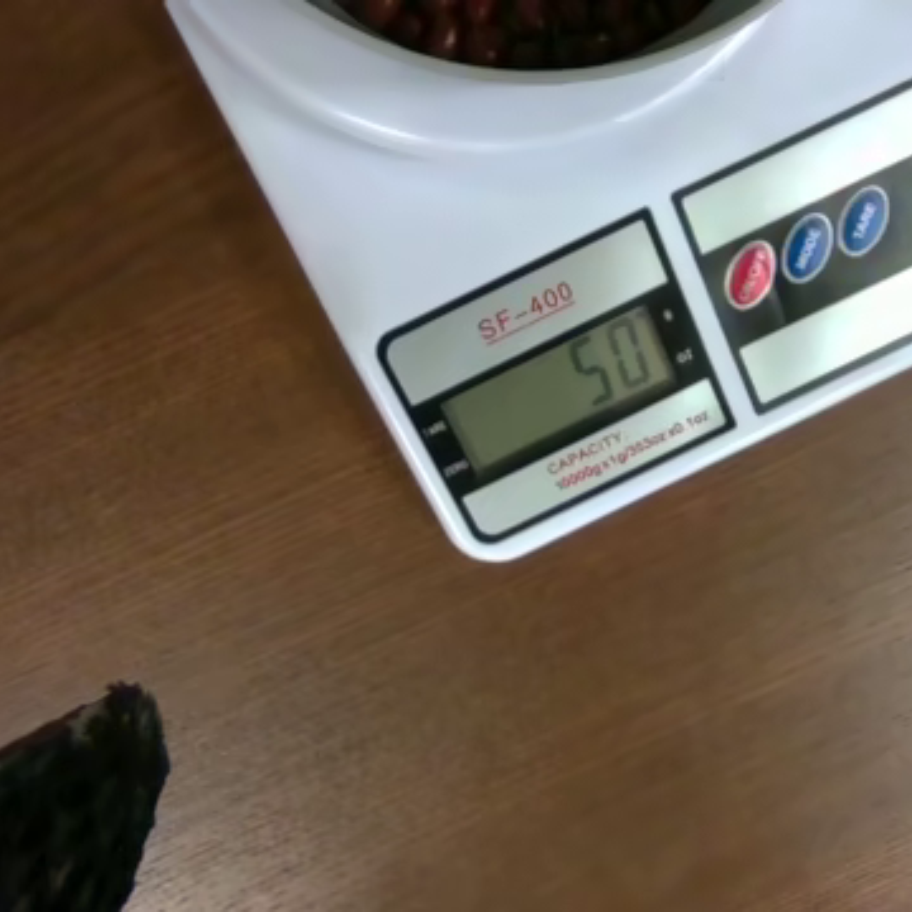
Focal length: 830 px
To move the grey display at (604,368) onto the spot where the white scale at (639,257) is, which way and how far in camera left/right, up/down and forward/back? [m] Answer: 0.008 m right; 0.024 m up; 0.006 m back
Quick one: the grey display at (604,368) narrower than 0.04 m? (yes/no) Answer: Yes
